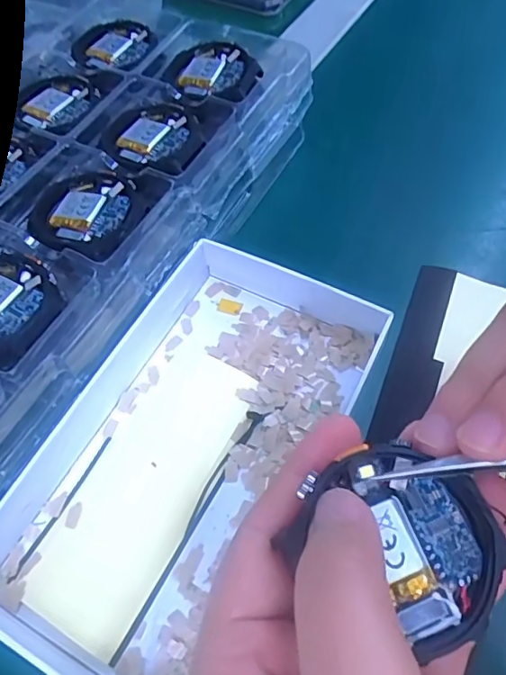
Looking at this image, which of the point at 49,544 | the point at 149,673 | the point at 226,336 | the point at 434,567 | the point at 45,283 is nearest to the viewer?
the point at 434,567

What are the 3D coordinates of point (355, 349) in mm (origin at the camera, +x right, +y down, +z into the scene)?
(47, 6, 244)

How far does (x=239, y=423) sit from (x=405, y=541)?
10.7 cm

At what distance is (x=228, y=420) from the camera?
227mm

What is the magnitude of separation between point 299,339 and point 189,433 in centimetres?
6.8

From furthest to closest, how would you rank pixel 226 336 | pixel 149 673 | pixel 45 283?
pixel 226 336 > pixel 45 283 > pixel 149 673

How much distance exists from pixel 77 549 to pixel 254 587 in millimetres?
99

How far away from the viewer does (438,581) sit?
127 millimetres

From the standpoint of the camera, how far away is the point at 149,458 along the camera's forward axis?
0.716 feet

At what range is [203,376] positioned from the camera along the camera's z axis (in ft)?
0.783

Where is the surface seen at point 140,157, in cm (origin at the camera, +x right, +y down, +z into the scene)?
(-5.8, -9.2, 27.0)

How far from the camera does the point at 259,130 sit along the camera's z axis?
27.8cm

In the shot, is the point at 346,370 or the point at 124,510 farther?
the point at 346,370

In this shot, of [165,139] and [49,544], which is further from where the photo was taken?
[165,139]

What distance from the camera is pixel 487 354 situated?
0.136 metres

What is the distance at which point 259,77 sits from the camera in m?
0.304

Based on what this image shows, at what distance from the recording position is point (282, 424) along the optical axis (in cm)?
22.7

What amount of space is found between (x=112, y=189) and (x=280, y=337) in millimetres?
109

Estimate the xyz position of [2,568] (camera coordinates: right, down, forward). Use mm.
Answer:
(-95, 87, 200)

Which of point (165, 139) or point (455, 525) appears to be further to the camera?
point (165, 139)

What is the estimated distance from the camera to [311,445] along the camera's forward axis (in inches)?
5.81

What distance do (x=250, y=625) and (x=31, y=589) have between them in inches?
4.34

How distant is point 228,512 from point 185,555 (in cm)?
2.3
